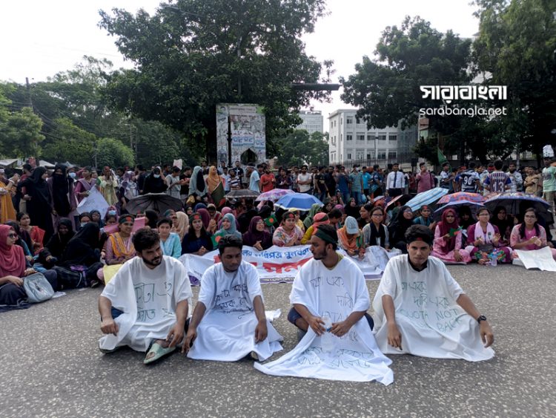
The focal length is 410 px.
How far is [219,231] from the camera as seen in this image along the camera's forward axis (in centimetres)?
747

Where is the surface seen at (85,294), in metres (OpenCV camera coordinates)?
(-2.78, 1.23, 5.98)

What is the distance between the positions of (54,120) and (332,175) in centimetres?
3783

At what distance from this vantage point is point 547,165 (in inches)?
473

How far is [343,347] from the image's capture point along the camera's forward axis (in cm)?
355

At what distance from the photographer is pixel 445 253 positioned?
7.55m

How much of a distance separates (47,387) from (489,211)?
7.76m

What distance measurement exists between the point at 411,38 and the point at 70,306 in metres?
25.8

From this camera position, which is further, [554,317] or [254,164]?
[254,164]

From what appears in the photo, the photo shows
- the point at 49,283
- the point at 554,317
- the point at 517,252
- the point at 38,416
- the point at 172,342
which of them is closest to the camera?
the point at 38,416

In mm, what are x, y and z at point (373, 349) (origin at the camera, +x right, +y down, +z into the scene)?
(809, 1190, 3520)

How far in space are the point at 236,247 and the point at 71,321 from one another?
8.14 feet

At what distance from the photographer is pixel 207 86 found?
16562mm

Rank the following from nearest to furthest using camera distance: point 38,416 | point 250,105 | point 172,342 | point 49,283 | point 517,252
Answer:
point 38,416
point 172,342
point 49,283
point 517,252
point 250,105

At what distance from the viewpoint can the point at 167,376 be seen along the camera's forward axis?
332cm

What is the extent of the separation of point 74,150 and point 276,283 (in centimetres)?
3827

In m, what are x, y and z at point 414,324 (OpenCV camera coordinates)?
(1.20, 1.02, 3.67)

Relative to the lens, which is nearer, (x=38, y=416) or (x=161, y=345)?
(x=38, y=416)

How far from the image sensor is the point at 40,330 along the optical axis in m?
4.54

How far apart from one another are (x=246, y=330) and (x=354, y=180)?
12.1 m

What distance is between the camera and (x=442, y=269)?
373 cm

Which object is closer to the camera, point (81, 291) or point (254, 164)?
point (81, 291)

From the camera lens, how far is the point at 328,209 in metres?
9.20
